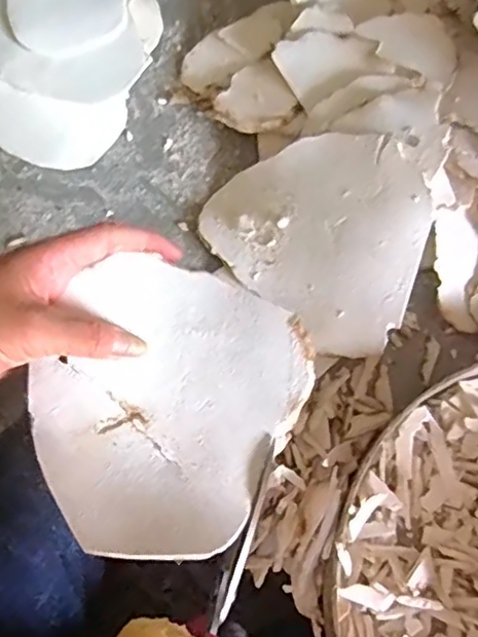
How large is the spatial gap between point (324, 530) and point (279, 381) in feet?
0.36

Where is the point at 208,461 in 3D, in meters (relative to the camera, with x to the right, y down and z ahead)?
(-0.016, 0.074, 0.312)

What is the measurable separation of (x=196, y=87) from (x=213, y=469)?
0.36m

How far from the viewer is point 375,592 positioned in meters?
0.35

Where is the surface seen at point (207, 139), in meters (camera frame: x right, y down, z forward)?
(-0.027, -0.151, 0.523)

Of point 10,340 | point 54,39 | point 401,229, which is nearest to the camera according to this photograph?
point 10,340

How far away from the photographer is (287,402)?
31.6 cm

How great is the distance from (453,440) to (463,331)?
0.09 metres

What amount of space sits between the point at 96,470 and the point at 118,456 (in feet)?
0.04

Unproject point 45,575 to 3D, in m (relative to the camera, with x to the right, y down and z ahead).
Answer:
(-0.143, 0.190, 0.448)

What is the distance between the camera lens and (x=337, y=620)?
34.6 centimetres

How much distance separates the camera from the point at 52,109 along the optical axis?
50.4cm

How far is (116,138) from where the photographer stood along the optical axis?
510 millimetres

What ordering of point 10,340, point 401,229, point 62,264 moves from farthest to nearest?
point 401,229 → point 62,264 → point 10,340

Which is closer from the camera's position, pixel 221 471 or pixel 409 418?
pixel 221 471

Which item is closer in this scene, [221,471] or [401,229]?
[221,471]

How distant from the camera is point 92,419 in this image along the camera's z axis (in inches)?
12.52

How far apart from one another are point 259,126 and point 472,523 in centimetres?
33.4

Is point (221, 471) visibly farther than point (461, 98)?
No

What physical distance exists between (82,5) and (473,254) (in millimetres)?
369

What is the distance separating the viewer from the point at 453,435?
391 millimetres

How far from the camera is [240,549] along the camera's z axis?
11.59 inches

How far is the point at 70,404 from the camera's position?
321mm
